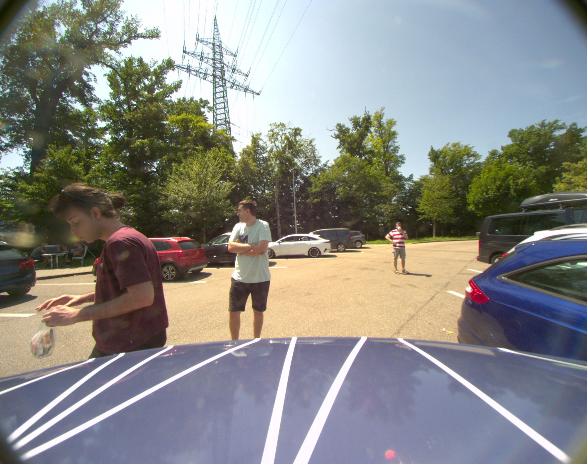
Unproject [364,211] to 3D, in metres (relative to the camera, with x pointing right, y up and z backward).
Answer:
(8.90, 2.86, -26.27)

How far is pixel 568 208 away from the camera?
5240 mm

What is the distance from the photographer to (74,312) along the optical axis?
101 centimetres

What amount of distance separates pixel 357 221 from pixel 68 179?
2882cm

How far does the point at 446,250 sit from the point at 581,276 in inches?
639

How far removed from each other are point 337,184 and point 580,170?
2045 cm

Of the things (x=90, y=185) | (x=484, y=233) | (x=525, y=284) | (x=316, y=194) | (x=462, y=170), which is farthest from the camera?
(x=462, y=170)

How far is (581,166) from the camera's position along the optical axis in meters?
13.6

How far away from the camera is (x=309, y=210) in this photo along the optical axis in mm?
26464

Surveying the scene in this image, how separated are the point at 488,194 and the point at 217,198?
103 ft

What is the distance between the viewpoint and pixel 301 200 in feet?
90.9

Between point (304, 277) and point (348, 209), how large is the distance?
73.2ft

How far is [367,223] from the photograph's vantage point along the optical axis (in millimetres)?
30536

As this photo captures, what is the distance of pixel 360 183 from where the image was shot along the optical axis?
27413 mm

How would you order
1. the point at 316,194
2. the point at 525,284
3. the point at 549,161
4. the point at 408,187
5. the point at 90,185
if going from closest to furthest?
the point at 525,284, the point at 90,185, the point at 316,194, the point at 408,187, the point at 549,161

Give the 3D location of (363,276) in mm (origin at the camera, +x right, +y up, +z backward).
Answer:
(2485, -1521, -7400)

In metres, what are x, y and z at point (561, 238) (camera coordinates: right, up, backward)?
(4.21, -0.07, -3.25)

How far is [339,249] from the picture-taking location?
14.6 metres

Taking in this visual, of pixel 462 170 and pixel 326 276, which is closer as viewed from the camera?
pixel 326 276

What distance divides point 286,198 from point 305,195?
354 centimetres

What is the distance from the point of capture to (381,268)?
29.2 feet

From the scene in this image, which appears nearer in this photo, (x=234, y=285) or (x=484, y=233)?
(x=234, y=285)

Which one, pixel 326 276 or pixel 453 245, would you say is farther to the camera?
pixel 453 245
